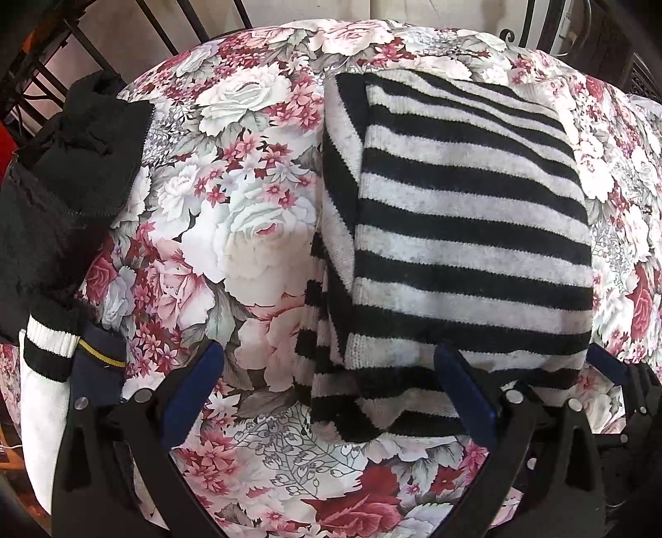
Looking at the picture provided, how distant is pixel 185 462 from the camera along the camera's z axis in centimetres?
14.0

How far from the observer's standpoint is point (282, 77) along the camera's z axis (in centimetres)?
20.1

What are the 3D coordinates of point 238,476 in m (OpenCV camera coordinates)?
(-0.065, 0.151, 0.131)

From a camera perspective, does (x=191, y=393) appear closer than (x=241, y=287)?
Yes

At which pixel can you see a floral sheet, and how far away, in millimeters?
(232, 231), 180 millimeters

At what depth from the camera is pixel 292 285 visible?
17.2 cm

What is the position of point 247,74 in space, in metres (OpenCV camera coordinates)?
(-0.087, -0.213, 0.205)

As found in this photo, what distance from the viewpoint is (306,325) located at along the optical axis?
158 millimetres

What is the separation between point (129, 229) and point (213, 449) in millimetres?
209

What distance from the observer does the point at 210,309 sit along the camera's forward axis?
17.1 centimetres

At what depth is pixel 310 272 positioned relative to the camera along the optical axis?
0.558 feet

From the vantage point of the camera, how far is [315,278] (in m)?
0.163

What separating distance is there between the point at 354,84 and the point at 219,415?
24.2 centimetres

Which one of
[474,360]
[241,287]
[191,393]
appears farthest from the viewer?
[241,287]

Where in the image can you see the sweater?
[468, 231]

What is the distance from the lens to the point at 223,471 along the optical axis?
0.134 meters

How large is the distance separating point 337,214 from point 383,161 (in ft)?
0.121

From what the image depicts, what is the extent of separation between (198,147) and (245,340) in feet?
0.601

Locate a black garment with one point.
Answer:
(70, 174)

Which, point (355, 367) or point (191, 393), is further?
point (355, 367)
